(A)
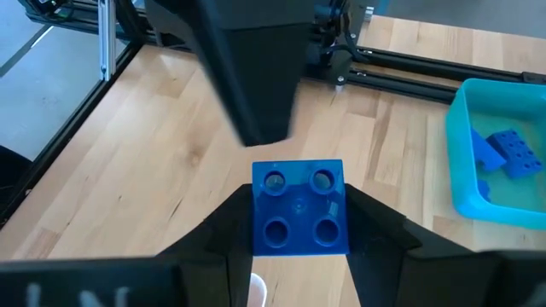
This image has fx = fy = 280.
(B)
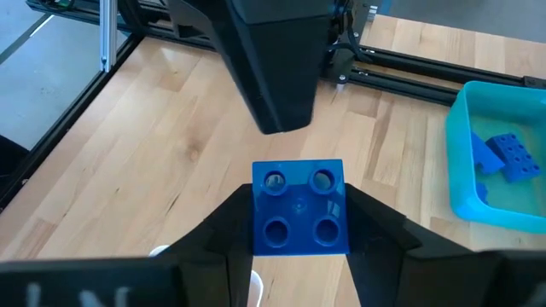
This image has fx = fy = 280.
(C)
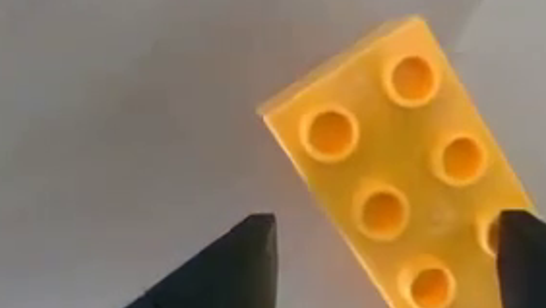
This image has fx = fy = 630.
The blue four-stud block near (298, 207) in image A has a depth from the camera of 9.4 centimeters.
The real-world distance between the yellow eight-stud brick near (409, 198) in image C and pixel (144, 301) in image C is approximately 5.0 centimeters.
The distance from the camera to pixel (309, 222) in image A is 9.3 centimeters.
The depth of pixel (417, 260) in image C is 11.0 centimeters.
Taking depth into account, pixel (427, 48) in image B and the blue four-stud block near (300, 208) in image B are 52.3 centimeters apart.
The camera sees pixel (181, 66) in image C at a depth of 11.9 centimeters.
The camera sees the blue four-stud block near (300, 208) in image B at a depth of 9.4 centimeters.
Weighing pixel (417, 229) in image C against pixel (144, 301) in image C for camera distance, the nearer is pixel (144, 301) in image C.
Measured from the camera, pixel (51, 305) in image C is 12.6 centimeters away.
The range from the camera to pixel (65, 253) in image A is 37.0 centimeters.
